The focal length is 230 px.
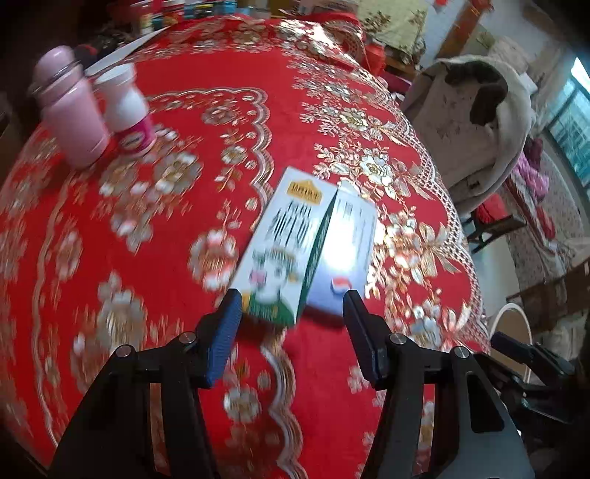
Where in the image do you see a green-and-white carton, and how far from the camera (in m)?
(283, 243), 0.151 m

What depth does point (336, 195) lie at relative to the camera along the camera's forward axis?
0.656 feet

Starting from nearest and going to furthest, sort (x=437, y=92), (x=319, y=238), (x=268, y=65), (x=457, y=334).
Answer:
(x=319, y=238)
(x=457, y=334)
(x=268, y=65)
(x=437, y=92)

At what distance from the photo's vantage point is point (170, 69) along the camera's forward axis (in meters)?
0.310

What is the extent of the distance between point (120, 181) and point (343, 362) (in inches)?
11.00

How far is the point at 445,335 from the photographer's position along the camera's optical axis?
0.596ft

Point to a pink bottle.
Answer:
(70, 122)

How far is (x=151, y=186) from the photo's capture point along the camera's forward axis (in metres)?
0.194

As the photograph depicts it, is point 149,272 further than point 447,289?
No

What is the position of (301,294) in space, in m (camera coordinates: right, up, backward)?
(0.006, -0.034, -0.140)

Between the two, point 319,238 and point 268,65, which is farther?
point 268,65

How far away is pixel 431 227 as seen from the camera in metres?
0.238

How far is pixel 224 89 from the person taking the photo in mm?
287

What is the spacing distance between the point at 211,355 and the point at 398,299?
6.92 inches

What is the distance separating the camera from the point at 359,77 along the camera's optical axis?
401mm

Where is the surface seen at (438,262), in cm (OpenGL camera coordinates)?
(16.6, -2.5, -21.8)

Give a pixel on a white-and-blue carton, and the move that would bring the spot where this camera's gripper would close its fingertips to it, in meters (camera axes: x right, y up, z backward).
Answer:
(342,250), offset (0.041, 0.027, -0.048)

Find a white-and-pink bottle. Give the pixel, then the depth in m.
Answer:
(127, 110), 0.153 m

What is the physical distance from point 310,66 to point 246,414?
1.850 feet

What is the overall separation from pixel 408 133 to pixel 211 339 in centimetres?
40.7

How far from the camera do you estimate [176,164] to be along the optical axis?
0.210 metres
